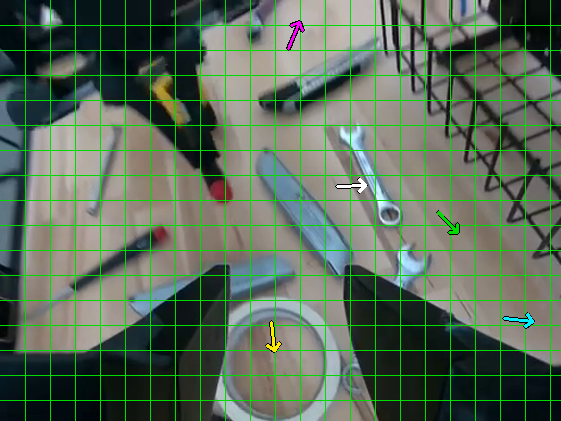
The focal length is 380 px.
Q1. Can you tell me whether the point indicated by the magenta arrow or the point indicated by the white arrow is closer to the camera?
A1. point indicated by the white arrow

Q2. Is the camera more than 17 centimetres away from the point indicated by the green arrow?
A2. Yes

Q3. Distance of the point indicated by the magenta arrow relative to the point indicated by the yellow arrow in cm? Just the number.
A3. 41

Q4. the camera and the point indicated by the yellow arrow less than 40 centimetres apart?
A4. Yes

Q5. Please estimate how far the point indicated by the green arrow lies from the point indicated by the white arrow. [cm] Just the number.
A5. 9

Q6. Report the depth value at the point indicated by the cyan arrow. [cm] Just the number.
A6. 28

